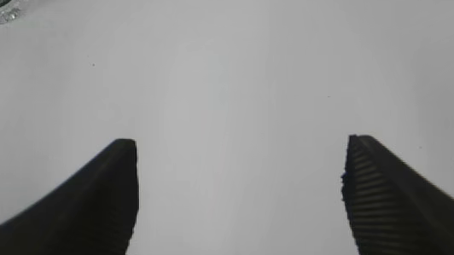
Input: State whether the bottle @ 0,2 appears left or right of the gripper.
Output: left
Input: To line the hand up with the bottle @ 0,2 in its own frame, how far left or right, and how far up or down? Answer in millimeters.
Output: left by 250, down by 36
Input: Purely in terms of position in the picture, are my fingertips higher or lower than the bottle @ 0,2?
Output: lower
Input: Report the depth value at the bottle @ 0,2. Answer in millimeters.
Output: 446
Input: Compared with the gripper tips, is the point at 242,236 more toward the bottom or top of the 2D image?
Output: bottom
